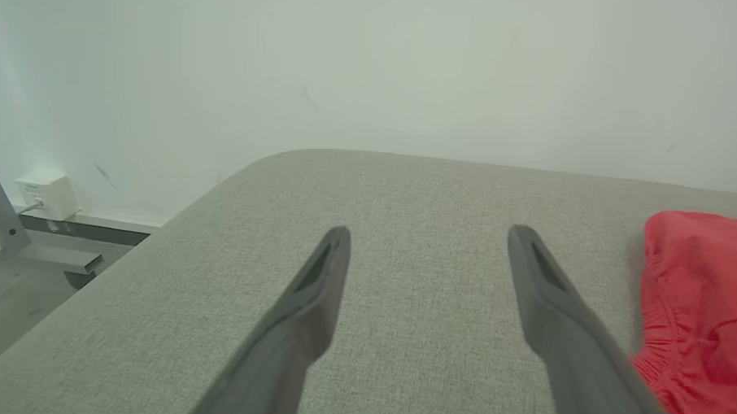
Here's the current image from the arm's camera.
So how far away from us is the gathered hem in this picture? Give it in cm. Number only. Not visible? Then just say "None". 20.7
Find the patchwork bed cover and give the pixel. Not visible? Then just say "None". None
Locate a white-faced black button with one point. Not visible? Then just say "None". None
